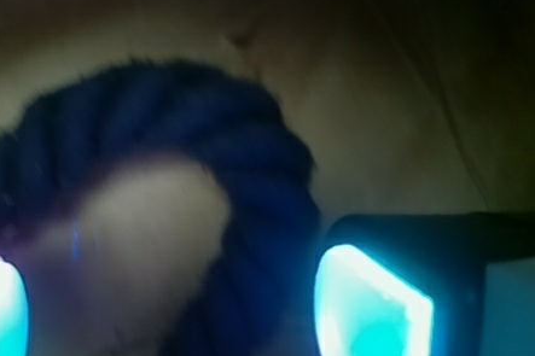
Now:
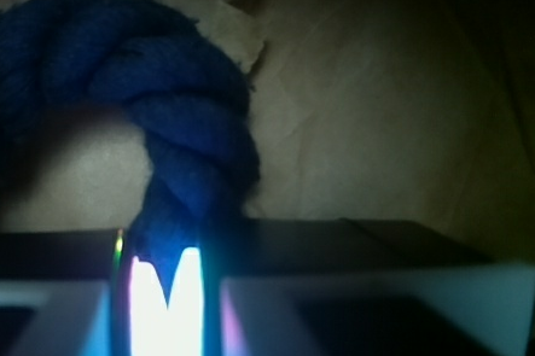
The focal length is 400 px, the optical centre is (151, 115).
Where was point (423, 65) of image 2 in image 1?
[377, 84]
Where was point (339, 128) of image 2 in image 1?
[310, 138]
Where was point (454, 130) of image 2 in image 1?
[403, 136]
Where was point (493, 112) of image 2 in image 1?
[436, 120]
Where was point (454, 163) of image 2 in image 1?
[404, 162]
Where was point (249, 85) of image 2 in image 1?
moved
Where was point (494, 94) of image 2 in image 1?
[436, 105]
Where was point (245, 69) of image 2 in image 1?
moved
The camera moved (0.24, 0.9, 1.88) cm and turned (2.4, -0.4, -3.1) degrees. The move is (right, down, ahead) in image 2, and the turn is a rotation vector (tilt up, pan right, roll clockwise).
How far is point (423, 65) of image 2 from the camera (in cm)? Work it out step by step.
Match in image 1: (377, 84)
Lens distortion: too large to triangulate
Estimated depth ≈ 7.4 cm
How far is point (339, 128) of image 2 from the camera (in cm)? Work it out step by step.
Match in image 1: (310, 138)
Lens distortion: small
With the camera's turn undone = (310, 138) rotated by (-2.4, 0.4, 3.1) degrees = (312, 164)
Parallax in y = 164 − 128 = 36 px
Pixels from centre = 164 − 115 = 49 px
Depth = (focal length × move down − pixels from centre × move ahead) ÷ parallax = (400 × 0.9 − 49 × 1.88) ÷ 36 = (360 − 92.12) ÷ 36 = 267.88 ÷ 36 = 7.4 cm
